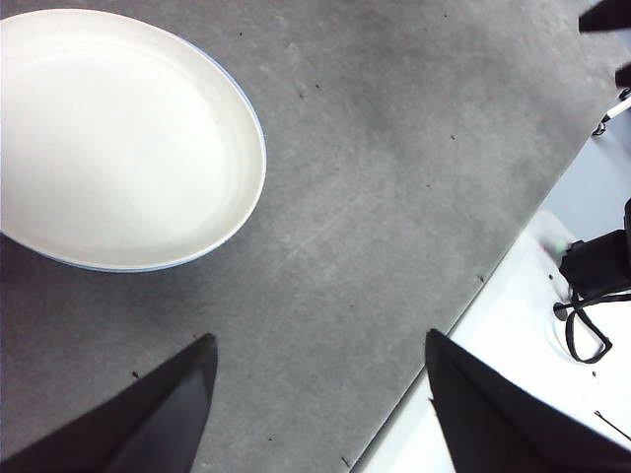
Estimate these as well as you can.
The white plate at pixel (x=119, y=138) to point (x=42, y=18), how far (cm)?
8.2 centimetres
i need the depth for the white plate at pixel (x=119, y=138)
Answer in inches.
12.1 inches
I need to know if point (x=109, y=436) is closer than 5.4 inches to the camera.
yep
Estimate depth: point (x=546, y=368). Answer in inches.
17.3 inches
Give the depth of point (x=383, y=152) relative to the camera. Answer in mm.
445 millimetres
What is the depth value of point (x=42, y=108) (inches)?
11.2 inches
